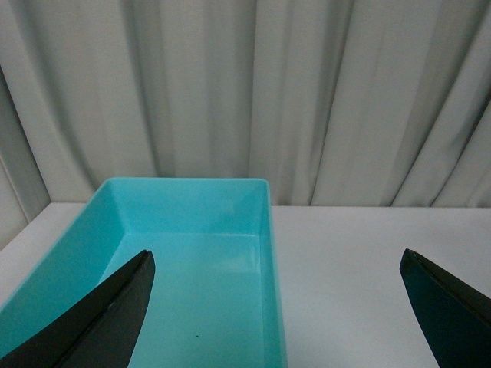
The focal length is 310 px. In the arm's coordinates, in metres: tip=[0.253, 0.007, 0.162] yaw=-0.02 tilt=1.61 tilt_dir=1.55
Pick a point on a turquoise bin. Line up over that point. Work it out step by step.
Turquoise bin: at (213, 313)
Spot straight below the gripper: below the image
Offset right in the image: about -0.042 m
Offset up in the image: about 0.178 m
Image right, in the arm's axes = (cos(yaw), sin(yaw)) = (cos(-0.02), sin(-0.02)) = (1.000, -0.020)
Image up, in the arm's axes = (-sin(yaw), cos(yaw)) = (0.020, 1.000)
Move = offset right * image right + offset up * image up = -0.042 * (1.000, -0.020) + 0.178 * (0.020, 1.000) = (-0.038, 0.179) m
Target = tip + move = (0.253, 0.007) + (-0.038, 0.179) = (0.215, 0.186) m
Distance to move = sqrt((-0.038)^2 + 0.179^2) = 0.183 m
Lined up before moving (within 0.02 m)? 0.183 >= 0.02, so no
